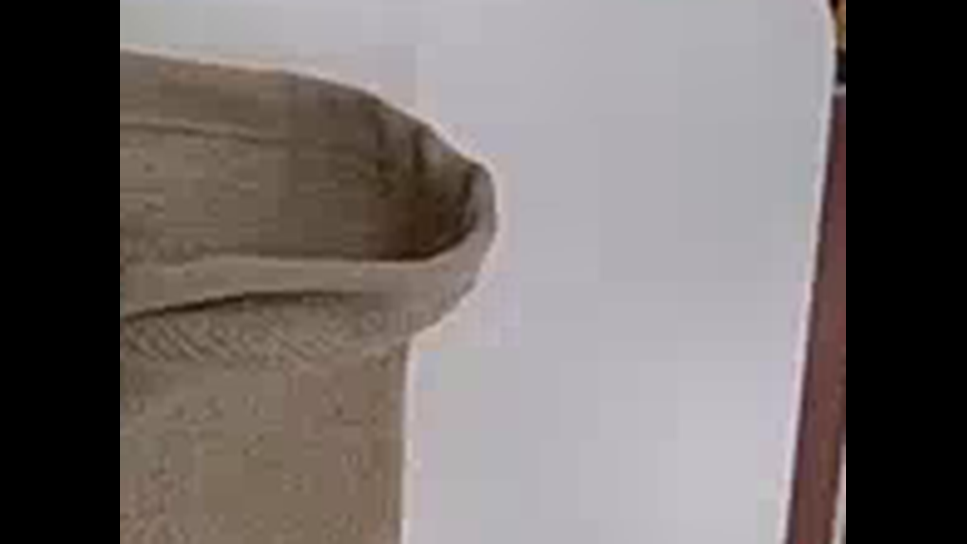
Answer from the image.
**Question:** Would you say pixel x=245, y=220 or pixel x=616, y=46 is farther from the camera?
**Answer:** Pixel x=616, y=46

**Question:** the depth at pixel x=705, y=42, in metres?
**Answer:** Around 0.446 m

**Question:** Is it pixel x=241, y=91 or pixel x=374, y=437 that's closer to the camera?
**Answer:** Pixel x=241, y=91

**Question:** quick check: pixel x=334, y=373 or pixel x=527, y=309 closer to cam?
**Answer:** Pixel x=334, y=373

